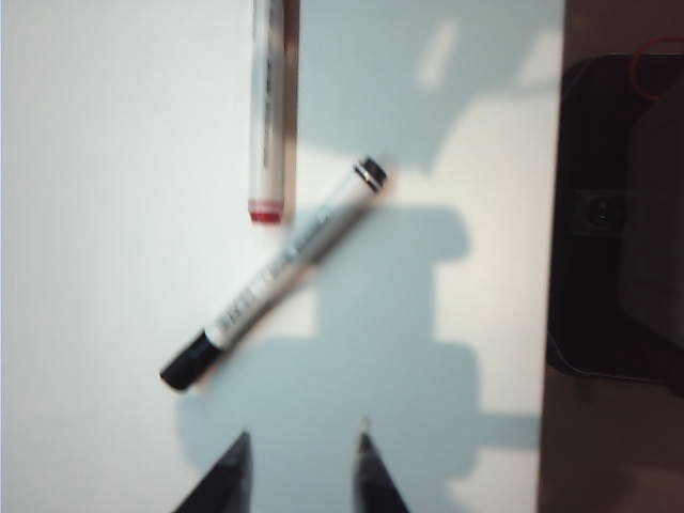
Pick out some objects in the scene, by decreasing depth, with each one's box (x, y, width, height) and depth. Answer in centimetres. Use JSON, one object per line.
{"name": "red marker", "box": [248, 0, 36, 223], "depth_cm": 22.5}
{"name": "black marker", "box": [160, 158, 227, 232], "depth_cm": 21.6}

